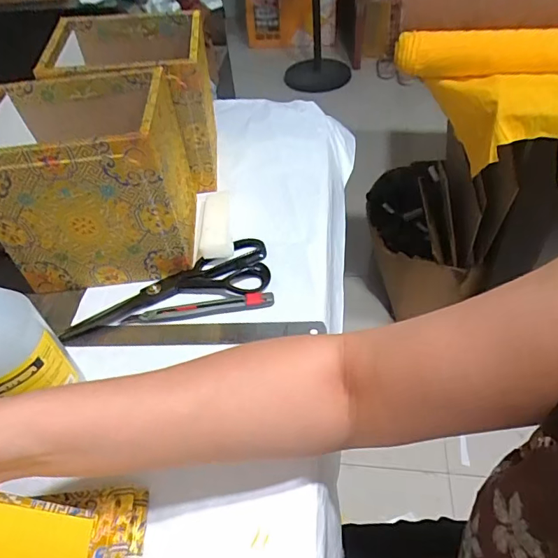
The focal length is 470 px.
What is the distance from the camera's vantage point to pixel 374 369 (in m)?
0.306

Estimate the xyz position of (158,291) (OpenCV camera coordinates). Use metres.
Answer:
(-0.132, 0.014, 0.513)

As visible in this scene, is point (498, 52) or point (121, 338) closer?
point (121, 338)

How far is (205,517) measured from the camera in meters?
0.360

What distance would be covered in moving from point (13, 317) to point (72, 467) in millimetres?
140

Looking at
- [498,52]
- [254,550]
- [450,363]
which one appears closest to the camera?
[450,363]

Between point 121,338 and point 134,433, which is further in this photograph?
point 121,338

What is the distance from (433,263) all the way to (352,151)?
54.2 cm

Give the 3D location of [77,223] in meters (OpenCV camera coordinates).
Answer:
(-0.204, -0.056, 0.472)

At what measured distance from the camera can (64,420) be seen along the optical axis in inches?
10.73

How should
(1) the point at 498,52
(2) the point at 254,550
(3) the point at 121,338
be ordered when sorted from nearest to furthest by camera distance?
(2) the point at 254,550, (3) the point at 121,338, (1) the point at 498,52

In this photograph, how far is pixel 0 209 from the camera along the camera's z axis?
0.450m

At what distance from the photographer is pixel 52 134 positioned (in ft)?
1.783

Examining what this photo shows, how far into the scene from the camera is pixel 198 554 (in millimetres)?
340

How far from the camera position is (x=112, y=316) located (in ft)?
1.656

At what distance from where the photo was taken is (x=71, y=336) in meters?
0.494

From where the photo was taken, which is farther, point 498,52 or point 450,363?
point 498,52

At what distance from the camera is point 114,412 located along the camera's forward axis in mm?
284

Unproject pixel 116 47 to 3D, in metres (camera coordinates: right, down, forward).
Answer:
(-0.221, -0.315, 0.636)

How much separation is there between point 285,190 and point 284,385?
0.371m

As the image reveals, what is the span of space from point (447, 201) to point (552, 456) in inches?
40.48

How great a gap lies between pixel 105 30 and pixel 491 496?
67.2 centimetres

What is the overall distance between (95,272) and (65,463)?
28.6 cm
